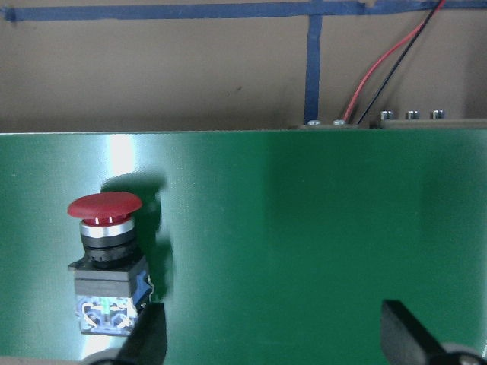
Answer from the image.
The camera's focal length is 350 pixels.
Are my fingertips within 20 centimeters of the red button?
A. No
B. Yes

B

